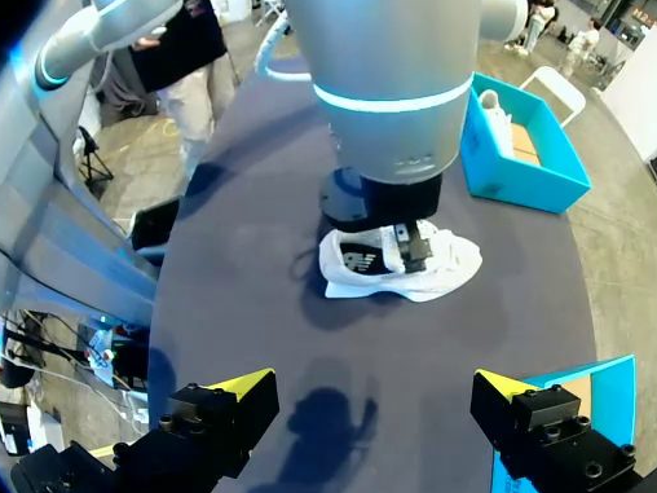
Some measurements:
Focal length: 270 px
Q: What's the range from the camera to the surface at (490, 234)?
Options: 0.24 metres | 0.51 metres
A: 0.51 metres
Q: What's the range from the camera to the surface at (318, 391)?
Options: 0.69 metres | 0.39 metres
A: 0.39 metres
Q: What's the range from the camera to the surface at (269, 438)?
Options: 0.10 metres | 0.65 metres | 0.19 metres | 0.35 metres
A: 0.35 metres
Q: What's the range from the camera to the surface at (595, 284)?
Options: 1.23 metres | 2.22 metres
A: 1.23 metres
Q: What's the range from the camera to the surface at (232, 348)?
Options: 0.21 metres | 0.11 metres | 0.42 metres
A: 0.42 metres
Q: What's the range from the camera to the surface at (587, 400)?
Options: 0.32 metres | 0.16 metres | 0.04 metres | 0.09 metres
A: 0.32 metres
Q: Where along the depth axis is the surface at (594, 227), counting from the camera?
Options: 2.19 metres | 1.44 metres
A: 1.44 metres
Q: The surface at (318, 391) from the surface at (587, 400), distance?
Options: 0.29 metres | 2.54 metres | 0.60 metres | 1.24 metres
A: 0.60 metres
